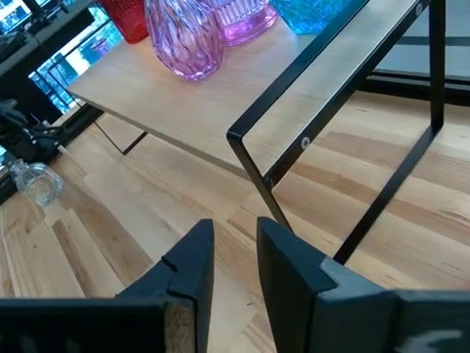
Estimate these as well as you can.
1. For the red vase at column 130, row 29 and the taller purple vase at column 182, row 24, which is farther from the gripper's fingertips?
red vase
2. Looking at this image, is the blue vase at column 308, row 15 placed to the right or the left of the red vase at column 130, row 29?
right
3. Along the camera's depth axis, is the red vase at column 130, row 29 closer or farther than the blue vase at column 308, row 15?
farther
